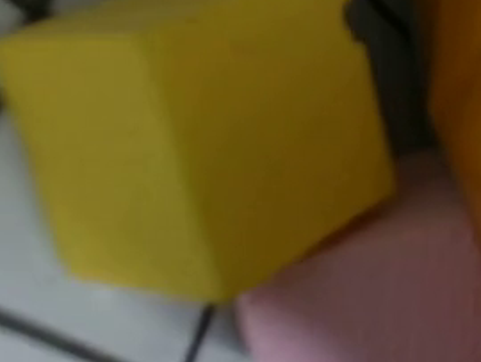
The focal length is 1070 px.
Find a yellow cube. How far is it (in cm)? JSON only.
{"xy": [198, 118], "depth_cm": 13.8}
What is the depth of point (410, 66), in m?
0.23
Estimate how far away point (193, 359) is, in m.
0.19
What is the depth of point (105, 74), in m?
0.14
